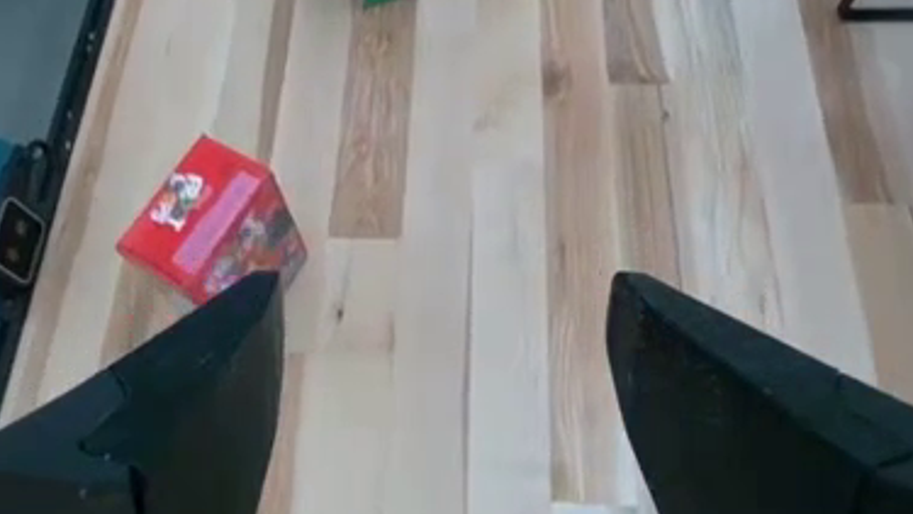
1. Would panning the wrist camera slightly left bring the red box at <213, 230> nearer the image centre?
yes
2. If this photo were printed on thin paper and viewed from the front, which side would the red box at <213, 230> be on, left or right?
left
